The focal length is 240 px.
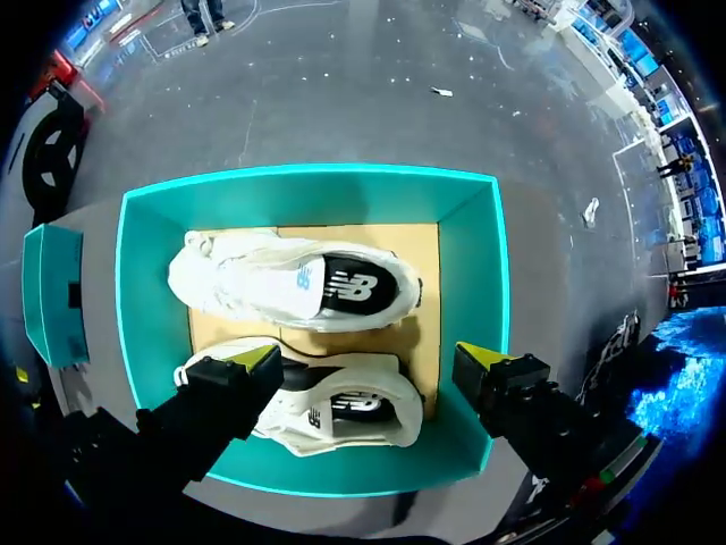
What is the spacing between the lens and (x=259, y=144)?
0.996 ft

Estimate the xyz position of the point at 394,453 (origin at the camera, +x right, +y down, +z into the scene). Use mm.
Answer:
(30, 226, 216)

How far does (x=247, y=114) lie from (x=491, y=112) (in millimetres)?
443

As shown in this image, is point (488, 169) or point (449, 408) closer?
point (449, 408)

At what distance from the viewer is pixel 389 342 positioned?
0.967 ft

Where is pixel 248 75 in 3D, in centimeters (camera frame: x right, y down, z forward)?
(-22.6, -35.2, 31.1)

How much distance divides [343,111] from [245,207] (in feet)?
0.724

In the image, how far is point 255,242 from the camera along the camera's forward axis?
281mm

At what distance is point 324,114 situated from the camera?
0.318m

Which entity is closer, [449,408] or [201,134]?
[449,408]

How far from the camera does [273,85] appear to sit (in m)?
0.314

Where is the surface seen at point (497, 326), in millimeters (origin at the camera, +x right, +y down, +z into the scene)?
(111, 56, 181)

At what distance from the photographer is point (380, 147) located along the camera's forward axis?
323 mm

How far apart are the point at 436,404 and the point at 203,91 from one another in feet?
2.253

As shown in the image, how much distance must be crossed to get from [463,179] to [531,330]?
1.012 ft

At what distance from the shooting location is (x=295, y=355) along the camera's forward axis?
0.270m

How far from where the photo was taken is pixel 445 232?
0.951 ft

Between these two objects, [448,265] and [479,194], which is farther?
[448,265]

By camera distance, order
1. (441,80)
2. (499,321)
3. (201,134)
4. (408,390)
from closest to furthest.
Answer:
(499,321)
(408,390)
(201,134)
(441,80)

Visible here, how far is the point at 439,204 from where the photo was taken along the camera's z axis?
0.240 metres

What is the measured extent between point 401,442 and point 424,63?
598mm

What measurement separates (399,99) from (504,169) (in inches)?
8.42

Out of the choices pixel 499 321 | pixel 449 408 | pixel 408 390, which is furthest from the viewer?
pixel 449 408
